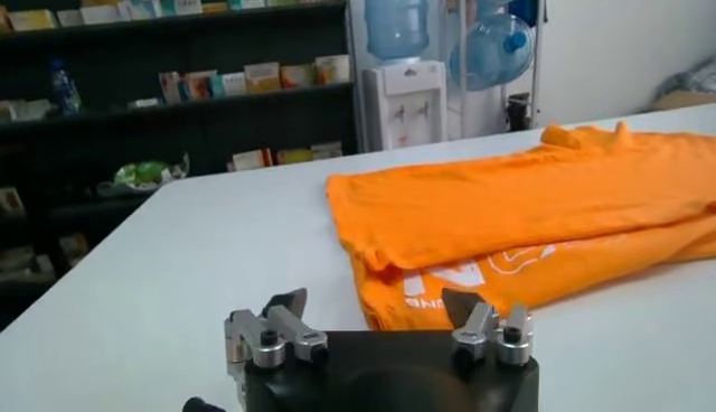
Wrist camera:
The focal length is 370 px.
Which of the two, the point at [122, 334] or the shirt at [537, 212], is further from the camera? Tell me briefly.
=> The shirt at [537, 212] is farther.
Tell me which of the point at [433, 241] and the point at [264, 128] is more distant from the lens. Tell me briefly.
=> The point at [264, 128] is farther.
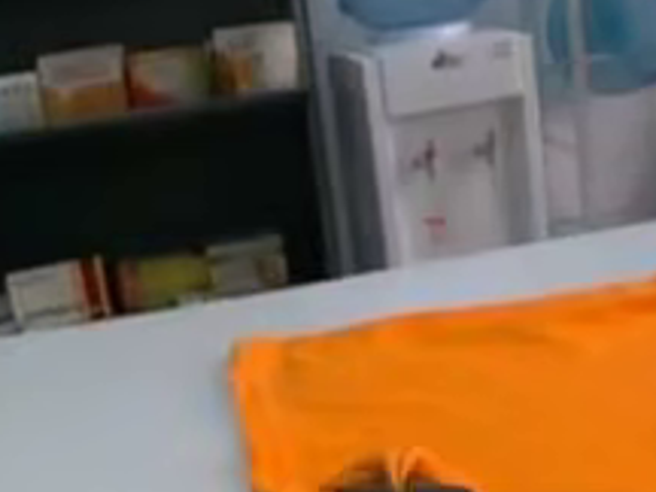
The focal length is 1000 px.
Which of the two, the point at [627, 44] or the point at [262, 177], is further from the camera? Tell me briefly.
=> The point at [262, 177] is farther.
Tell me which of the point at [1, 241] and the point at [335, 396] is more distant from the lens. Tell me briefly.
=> The point at [1, 241] is farther.
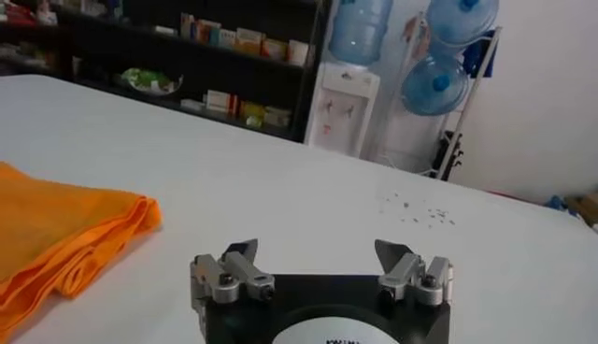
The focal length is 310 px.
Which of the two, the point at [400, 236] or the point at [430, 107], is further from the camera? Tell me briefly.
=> The point at [430, 107] is farther.
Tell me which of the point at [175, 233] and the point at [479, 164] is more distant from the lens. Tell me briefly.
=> The point at [479, 164] is farther.
